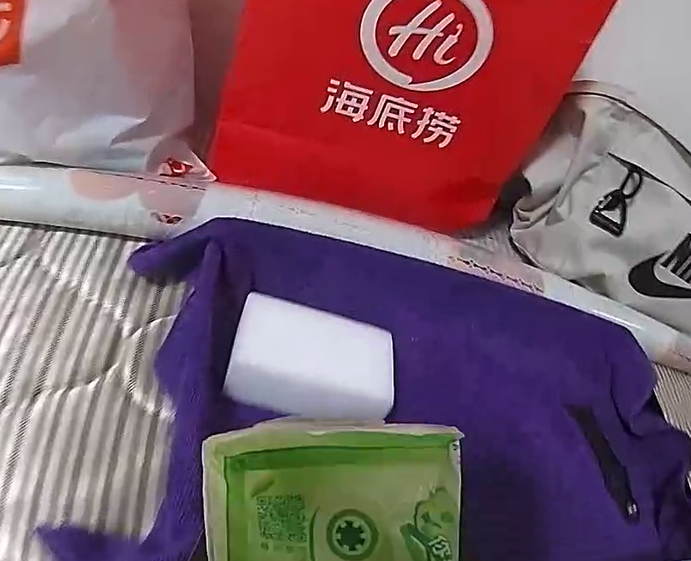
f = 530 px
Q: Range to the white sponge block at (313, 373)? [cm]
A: The depth is 24.3 cm.
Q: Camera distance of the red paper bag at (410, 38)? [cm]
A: Roughly 31.8 cm.
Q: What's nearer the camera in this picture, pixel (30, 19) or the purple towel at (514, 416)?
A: Pixel (30, 19) is nearer.
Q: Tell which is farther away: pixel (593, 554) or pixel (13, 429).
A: Pixel (593, 554).
